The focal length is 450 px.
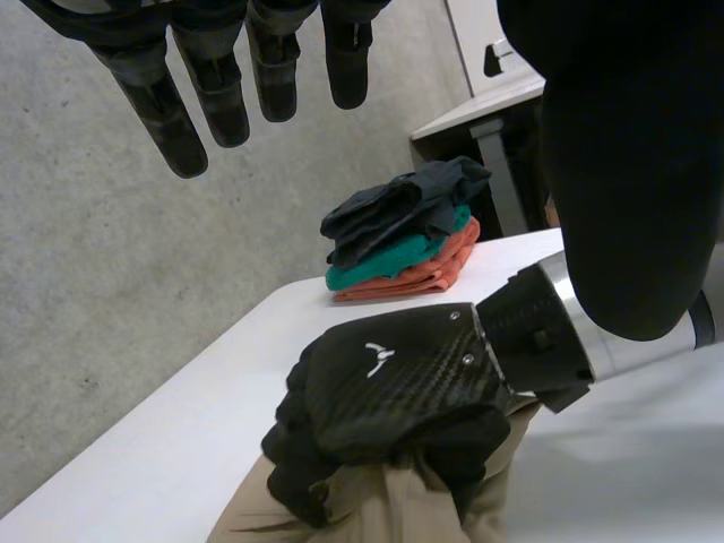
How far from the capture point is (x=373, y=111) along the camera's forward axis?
1.516 meters

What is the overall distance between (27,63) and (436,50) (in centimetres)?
195.8

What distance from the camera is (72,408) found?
1.991 feet

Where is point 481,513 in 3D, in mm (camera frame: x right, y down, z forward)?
(74, 149, 277)

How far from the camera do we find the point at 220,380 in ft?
2.114

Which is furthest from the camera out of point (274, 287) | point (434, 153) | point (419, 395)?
point (434, 153)

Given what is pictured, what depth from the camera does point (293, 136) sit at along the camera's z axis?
43.93 inches

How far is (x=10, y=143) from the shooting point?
1.944 feet

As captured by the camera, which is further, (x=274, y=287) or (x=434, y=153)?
(x=434, y=153)

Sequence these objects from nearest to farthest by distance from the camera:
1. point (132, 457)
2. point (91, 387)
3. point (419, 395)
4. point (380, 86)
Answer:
point (419, 395) → point (132, 457) → point (91, 387) → point (380, 86)

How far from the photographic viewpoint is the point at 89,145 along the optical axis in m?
0.682

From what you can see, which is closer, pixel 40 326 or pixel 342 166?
pixel 40 326

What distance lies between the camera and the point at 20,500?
0.545 metres

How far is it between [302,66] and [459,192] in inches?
29.75

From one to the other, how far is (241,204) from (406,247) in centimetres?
46.8

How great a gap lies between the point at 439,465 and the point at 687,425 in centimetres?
19.6

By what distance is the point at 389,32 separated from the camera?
1733 millimetres

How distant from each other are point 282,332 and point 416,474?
531 mm

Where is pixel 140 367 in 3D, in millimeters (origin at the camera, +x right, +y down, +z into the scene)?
(-351, 145, 697)

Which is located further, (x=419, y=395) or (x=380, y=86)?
(x=380, y=86)

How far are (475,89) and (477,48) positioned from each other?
20.9 cm

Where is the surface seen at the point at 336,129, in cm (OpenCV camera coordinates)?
(-7.8, -42.5, 129.2)

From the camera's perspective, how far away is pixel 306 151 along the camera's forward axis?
3.785 feet
